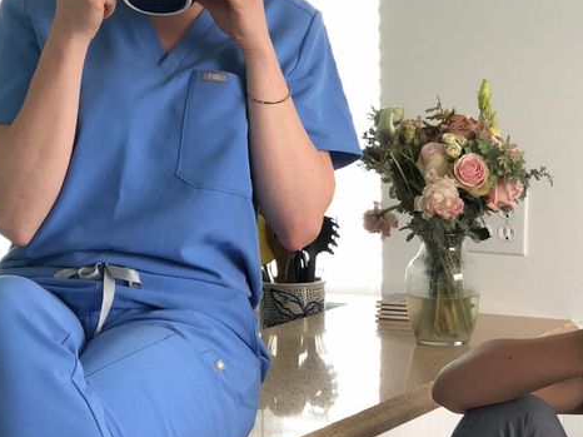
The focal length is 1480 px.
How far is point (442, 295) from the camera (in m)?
2.287
